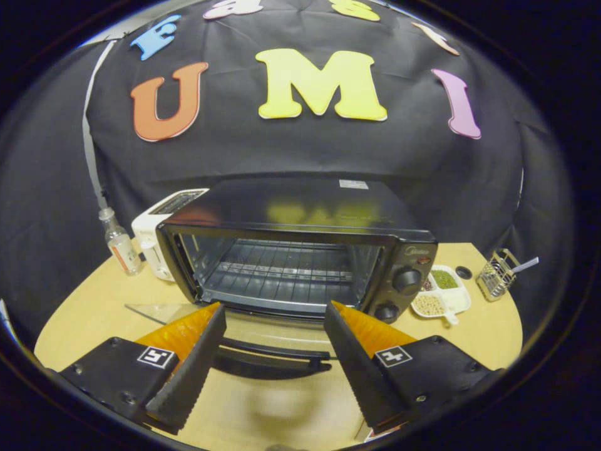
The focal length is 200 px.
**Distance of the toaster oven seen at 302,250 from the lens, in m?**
Approx. 0.407 m

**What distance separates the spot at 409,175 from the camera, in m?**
Approx. 0.510 m

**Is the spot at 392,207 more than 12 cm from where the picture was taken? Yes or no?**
Yes

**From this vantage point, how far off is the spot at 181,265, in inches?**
Approx. 9.6 in

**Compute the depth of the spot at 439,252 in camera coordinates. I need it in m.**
Approx. 0.437 m

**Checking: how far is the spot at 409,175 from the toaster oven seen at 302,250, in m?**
Approx. 0.401 m

